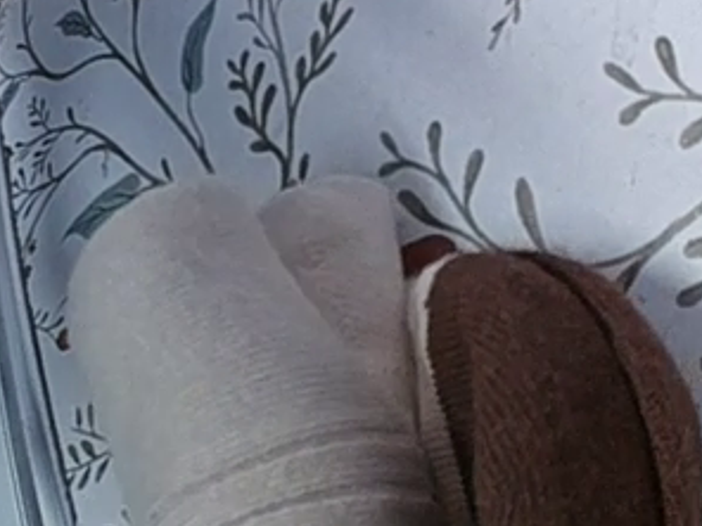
**Question:** Q: distance between the surface at (342, 233) and the surface at (679, 460)?
a: 5.4 cm b: 11.7 cm c: 1.2 cm d: 2.5 cm
**Answer:** a

**Question:** Q: distance between the surface at (468, 323) and the surface at (129, 273)?
a: 2.2 cm b: 1.2 cm c: 4.1 cm
**Answer:** c

**Question:** Q: distance between the surface at (568, 178) and the surface at (477, 292)?
a: 2.9 cm b: 4.9 cm c: 1.8 cm
**Answer:** a

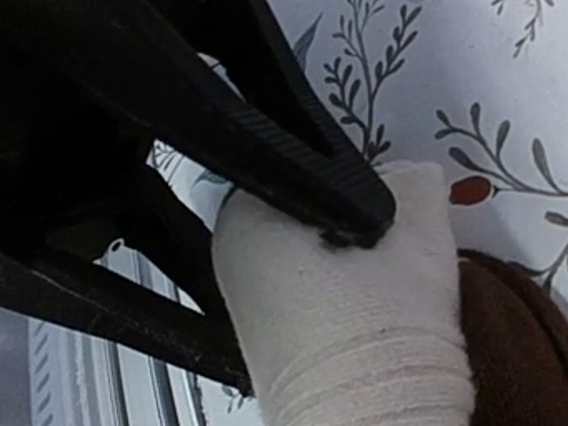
**Question:** Q: distance between the surface at (342, 49) and the surface at (322, 292)?
a: 23.2 cm b: 10.6 cm c: 2.2 cm d: 4.8 cm
**Answer:** b

**Question:** Q: distance between the surface at (44, 15) and the surface at (538, 403)?
a: 10.9 cm b: 5.7 cm
**Answer:** a

**Question:** Q: distance between the surface at (147, 250) and the surface at (184, 396)?
a: 5.1 cm b: 7.5 cm c: 3.4 cm
**Answer:** a

